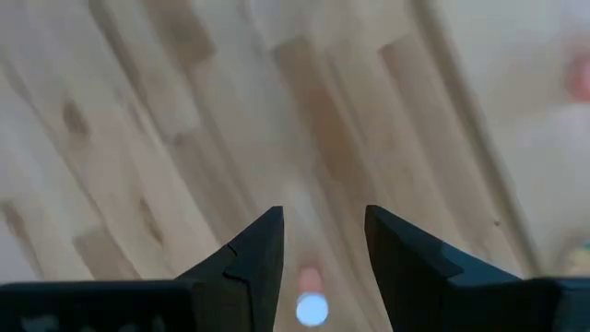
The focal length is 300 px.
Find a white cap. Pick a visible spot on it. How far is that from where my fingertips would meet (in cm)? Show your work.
Where the fingertips would meet: pixel (329, 217), depth ≈ 10.9 cm
White cap: pixel (314, 316), depth ≈ 25.1 cm
Ahead = object depth - fingertip depth = 25.1 - 10.9 = 14.2 cm
Right of the fingertips ≈ 0.1 cm
Down from the fingertips ≈ 10.8 cm
Distance = sqrt(ahead^2 + right^2 + down^2) = sqrt(14.2^2 + 0.1^2 + 10.8^2) = 17.8 cm
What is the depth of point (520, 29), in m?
0.283
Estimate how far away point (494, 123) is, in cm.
29.4
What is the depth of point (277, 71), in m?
0.283
